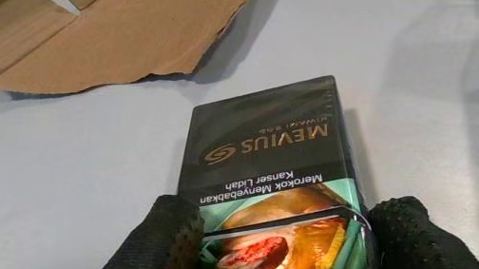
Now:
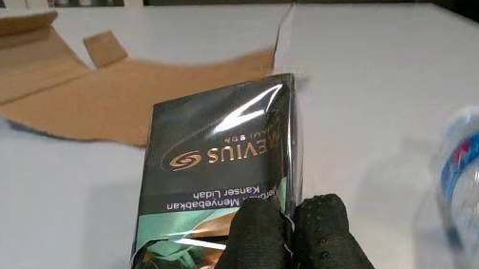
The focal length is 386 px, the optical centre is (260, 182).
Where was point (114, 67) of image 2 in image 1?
[98, 5]
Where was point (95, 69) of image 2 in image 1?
[79, 14]
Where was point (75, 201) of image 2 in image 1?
[82, 156]
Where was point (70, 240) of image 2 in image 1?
[83, 197]
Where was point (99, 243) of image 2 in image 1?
[111, 194]
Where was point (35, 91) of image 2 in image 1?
[25, 54]
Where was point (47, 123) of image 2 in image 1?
[42, 84]
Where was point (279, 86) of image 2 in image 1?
moved
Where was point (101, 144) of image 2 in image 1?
[98, 91]
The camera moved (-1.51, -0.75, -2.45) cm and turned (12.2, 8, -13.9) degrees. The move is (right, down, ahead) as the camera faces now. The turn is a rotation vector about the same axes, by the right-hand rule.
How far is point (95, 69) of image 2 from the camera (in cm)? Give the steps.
Match in image 1: (79, 14)
Lens distortion: small
Without the rotation = (79, 14) rotated by (-12.2, -8, 13.9) degrees = (64, 53)
Shift in x = 64 - 95 = -31 px
Pixels from centre = 64 - 260 = -196 px
Depth = (focal length * move right - pixels from centre * move ahead) / shift = (386 * (-1.51) - (-196) * (-2.45)) / (-31) = (-582.86 - 480.2) / (-31) = -1063.06 / (-31) = 34.3 cm
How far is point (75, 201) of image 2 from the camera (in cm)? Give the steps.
Match in image 1: (82, 156)
Lens distortion: small
Without the rotation = (82, 156) rotated by (-12.2, -8, 13.9) degrees = (15, 187)
Shift in x = 15 - 75 = -60 px
Pixels from centre = 15 - 260 = -245 px
Depth = (focal length * move right - pixels from centre * move ahead) / shift = (386 * (-1.51) - (-245) * (-2.45)) / (-60) = (-582.86 - 600.25) / (-60) = -1183.11 / (-60) = 19.7 cm
